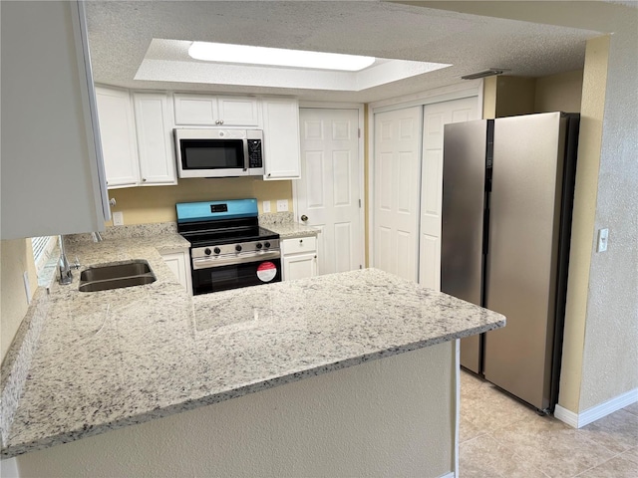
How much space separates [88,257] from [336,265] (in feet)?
8.23

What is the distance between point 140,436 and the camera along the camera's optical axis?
1.27 m

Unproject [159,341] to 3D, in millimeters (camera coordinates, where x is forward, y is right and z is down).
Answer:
(1430, -537, 343)

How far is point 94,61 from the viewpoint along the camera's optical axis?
2.29m

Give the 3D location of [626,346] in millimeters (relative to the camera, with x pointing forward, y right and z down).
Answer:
(2520, 1819, 634)

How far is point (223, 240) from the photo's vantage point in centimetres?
349

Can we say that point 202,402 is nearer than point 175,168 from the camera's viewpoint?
Yes

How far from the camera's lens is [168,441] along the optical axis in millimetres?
1307

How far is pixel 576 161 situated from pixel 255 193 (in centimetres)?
274

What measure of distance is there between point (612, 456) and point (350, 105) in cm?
357

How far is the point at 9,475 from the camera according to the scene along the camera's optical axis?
1065 mm

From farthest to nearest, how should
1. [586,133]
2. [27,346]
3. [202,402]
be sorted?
[586,133] > [27,346] > [202,402]

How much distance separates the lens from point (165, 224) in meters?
3.81

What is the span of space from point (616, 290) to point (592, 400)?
652 millimetres

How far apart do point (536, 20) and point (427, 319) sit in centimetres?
138

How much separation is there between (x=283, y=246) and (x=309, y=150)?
1194 mm

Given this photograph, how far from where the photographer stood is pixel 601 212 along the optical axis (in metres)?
2.22

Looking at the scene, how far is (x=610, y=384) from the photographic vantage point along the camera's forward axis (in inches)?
98.7

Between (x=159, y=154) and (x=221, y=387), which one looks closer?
(x=221, y=387)

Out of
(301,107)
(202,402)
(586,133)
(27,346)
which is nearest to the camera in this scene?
(202,402)

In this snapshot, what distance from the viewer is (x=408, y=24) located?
5.96ft

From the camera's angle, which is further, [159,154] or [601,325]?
[159,154]

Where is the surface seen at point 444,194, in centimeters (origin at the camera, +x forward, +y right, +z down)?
(297, 87, -31)
